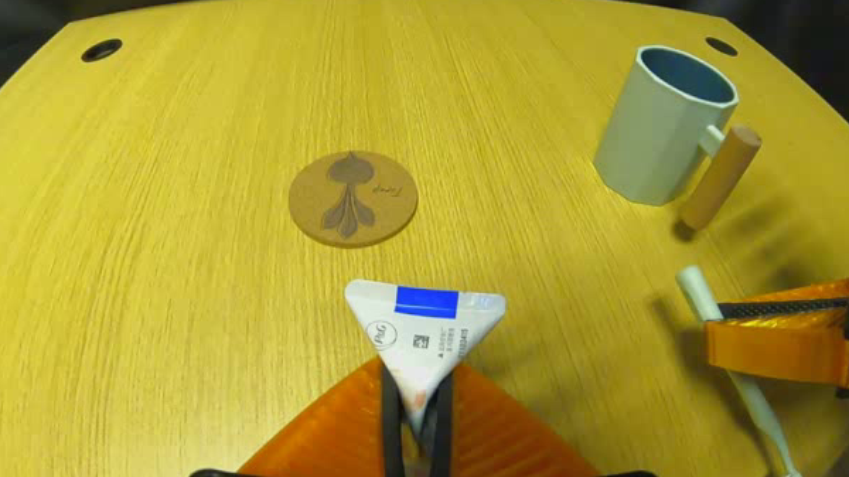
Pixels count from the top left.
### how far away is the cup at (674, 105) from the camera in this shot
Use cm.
23.4 centimetres

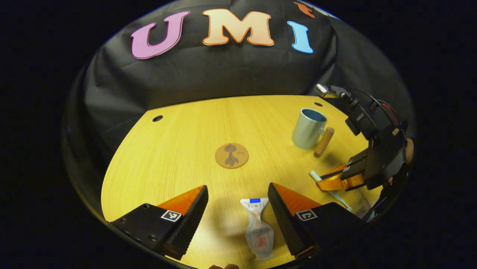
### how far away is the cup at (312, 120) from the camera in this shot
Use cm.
23.1 centimetres

